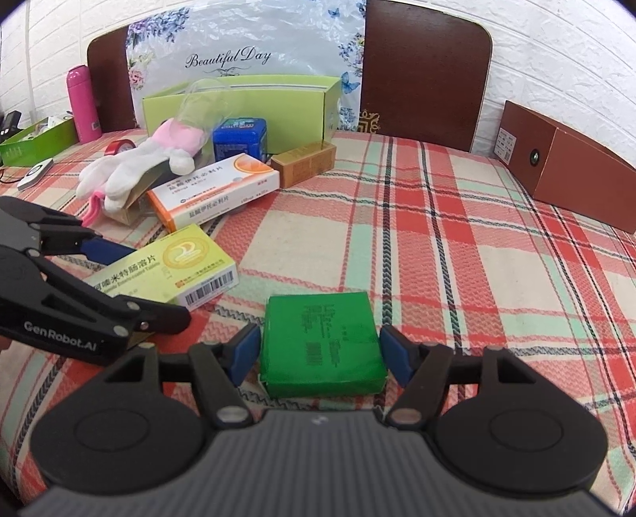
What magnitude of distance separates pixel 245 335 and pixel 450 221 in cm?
24.3

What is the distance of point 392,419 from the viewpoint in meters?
0.06

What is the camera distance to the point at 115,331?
0.320ft

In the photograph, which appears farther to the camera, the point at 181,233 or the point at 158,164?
the point at 158,164

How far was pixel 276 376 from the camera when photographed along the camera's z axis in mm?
119

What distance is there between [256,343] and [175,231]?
135 millimetres

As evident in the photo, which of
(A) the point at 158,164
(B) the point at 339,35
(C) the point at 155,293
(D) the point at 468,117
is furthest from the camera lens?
(D) the point at 468,117

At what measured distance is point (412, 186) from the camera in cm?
32.9

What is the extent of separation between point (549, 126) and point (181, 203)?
0.43 meters

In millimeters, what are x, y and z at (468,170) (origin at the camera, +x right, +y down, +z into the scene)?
(210, -121, 365)

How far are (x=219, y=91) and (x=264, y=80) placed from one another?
0.16 m

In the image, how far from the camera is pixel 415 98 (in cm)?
41.9

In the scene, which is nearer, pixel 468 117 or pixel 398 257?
pixel 398 257

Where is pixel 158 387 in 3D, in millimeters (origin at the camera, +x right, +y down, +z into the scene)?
(-41, 33, 62)

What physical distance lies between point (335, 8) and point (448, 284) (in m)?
0.44

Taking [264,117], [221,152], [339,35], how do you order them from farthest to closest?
[339,35]
[264,117]
[221,152]

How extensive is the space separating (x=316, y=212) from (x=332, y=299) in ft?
0.46

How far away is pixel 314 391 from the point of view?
12.1 cm

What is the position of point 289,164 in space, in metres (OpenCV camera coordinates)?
(-0.030, -0.095, 0.296)

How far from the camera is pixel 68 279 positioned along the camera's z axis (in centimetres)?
10.3

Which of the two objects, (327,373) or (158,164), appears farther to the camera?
(158,164)

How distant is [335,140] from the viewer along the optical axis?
416 mm

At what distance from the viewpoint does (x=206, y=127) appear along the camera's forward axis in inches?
12.43
